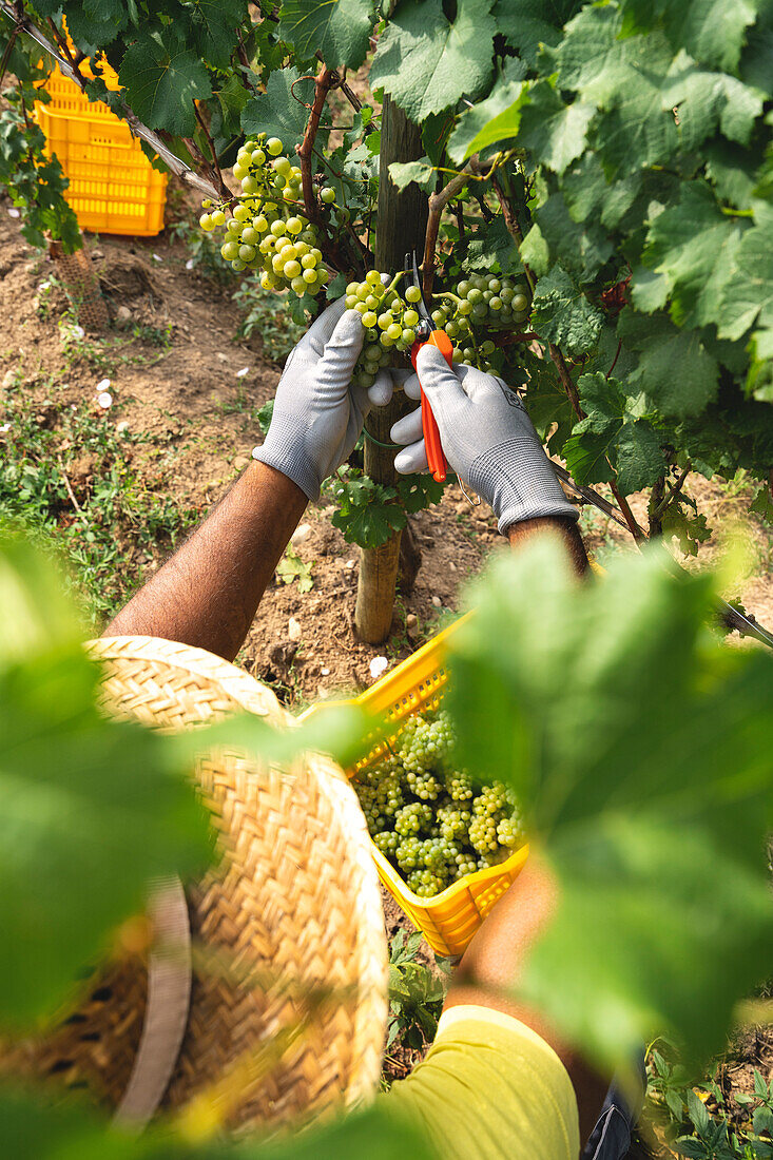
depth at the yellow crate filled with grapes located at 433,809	103cm
